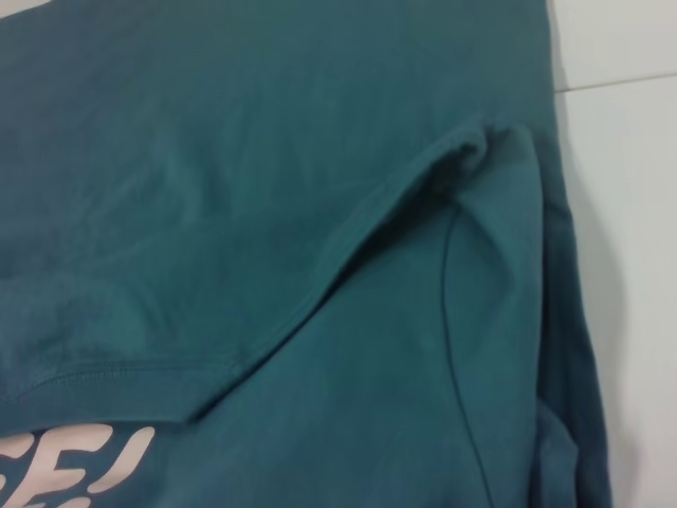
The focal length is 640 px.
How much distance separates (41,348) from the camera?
12.65 inches

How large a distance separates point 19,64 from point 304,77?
25.4 centimetres

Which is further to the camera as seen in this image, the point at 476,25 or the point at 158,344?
the point at 476,25

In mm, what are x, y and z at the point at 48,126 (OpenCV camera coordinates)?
(-196, -86, 428)

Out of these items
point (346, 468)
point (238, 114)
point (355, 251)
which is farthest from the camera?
point (238, 114)

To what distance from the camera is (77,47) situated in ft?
1.55

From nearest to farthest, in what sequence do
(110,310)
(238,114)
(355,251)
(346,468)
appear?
(346,468) < (355,251) < (110,310) < (238,114)

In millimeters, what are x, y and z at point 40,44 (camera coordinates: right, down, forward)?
(-232, -161, 493)

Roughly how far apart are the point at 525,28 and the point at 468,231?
0.14 meters

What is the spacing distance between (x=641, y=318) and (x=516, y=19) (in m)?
0.18

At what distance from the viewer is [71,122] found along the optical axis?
0.42 meters

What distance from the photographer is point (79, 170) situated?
0.39 m

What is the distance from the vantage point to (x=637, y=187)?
0.27 metres

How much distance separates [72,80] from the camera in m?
0.45

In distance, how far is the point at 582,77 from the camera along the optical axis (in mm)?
306

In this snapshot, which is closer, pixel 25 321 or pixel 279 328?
pixel 279 328

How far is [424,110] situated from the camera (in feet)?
1.07

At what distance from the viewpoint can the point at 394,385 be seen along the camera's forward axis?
241 millimetres

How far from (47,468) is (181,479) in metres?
0.07

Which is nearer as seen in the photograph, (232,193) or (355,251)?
(355,251)

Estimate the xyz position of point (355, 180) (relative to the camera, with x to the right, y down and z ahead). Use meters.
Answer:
(0.005, -0.037, 0.315)

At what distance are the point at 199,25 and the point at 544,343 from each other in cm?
32.5

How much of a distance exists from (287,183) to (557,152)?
5.18 inches
